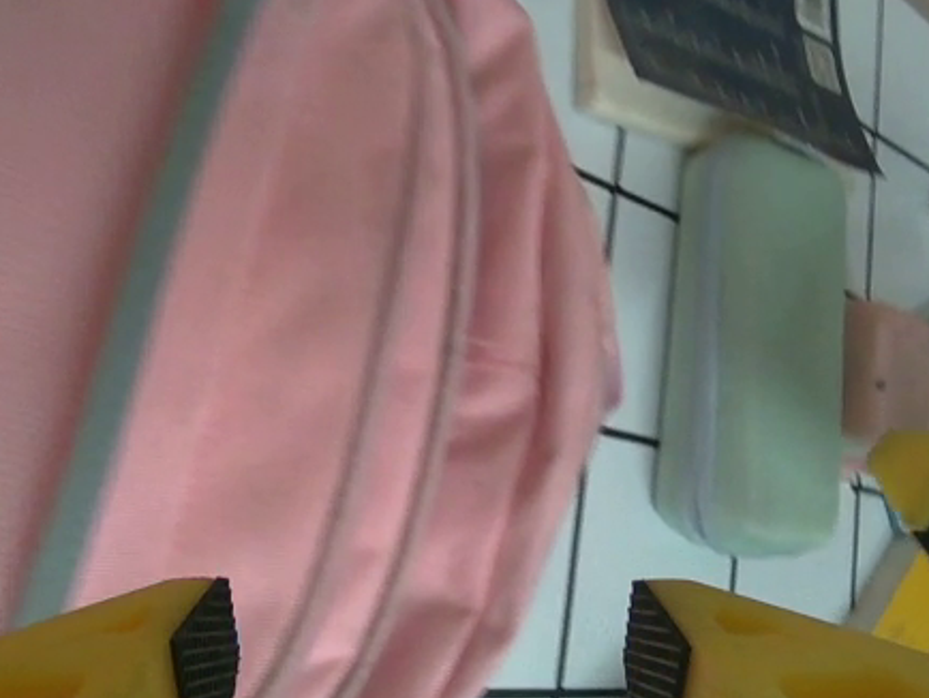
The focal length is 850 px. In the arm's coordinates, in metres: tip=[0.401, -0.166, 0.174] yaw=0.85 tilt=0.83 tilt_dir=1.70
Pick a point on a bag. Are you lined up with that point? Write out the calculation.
Bag: at (748, 478)
Going straight down, the gripper lands at: (66, 503)
Error right in the picture: about 0.242 m
Error up in the picture: about -0.001 m
Picture right, in the arm's axes = (cos(yaw), sin(yaw)) = (cos(0.85), sin(0.85)) = (0.660, 0.751)
Picture up, in the arm's axes = (-sin(yaw), cos(yaw)) = (-0.751, 0.660)
Move = error right * picture right + error up * picture up = 0.242 * (0.660, 0.751) + (-0.001) * (-0.751, 0.660) = (0.160, 0.181) m
New position = tip + move = (0.401, -0.166) + (0.160, 0.181) = (0.561, 0.015) m
Distance to move = sqrt(0.160^2 + 0.181^2) = 0.242 m
Lined up (within 0.02 m)? 0.242 >= 0.02, so no
